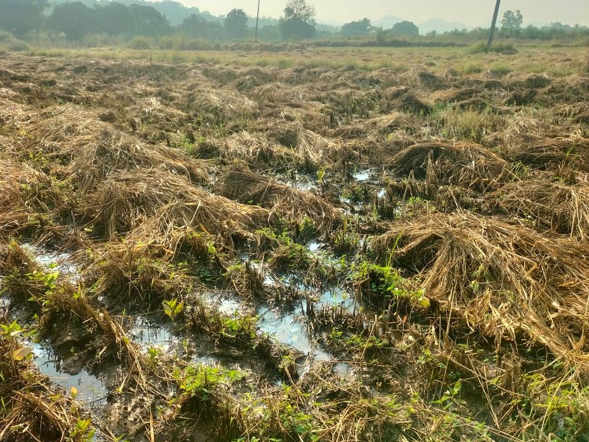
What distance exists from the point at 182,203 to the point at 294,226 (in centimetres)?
120

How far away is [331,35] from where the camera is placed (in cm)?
6066

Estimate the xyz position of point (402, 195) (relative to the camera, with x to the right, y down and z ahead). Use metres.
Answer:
(1.34, -0.32, 4.59)

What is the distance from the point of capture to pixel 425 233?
334cm

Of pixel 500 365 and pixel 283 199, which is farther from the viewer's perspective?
pixel 283 199

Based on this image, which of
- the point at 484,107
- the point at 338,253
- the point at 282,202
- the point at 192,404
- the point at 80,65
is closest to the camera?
the point at 192,404

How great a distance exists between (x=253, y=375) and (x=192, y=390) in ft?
1.30

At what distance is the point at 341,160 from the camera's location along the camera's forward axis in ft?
18.4

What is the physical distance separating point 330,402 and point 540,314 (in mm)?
1611

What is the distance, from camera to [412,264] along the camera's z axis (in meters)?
3.26

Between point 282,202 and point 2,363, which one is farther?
point 282,202

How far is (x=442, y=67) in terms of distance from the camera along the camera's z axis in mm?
14680

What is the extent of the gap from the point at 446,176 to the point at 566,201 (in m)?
1.48

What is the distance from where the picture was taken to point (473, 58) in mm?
18307

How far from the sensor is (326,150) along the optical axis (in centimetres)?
591

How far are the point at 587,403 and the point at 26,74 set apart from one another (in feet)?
47.5

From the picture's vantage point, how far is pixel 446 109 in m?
8.05

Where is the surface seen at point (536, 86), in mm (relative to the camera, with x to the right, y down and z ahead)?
(6420, -3574, 9789)

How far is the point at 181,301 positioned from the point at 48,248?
65.8 inches

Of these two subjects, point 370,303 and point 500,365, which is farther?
point 370,303

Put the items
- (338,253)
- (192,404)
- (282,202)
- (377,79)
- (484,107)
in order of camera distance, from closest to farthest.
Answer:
1. (192,404)
2. (338,253)
3. (282,202)
4. (484,107)
5. (377,79)

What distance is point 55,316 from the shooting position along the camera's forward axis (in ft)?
8.82

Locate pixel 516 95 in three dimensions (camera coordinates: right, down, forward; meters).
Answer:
(5.35, -3.03, 8.89)
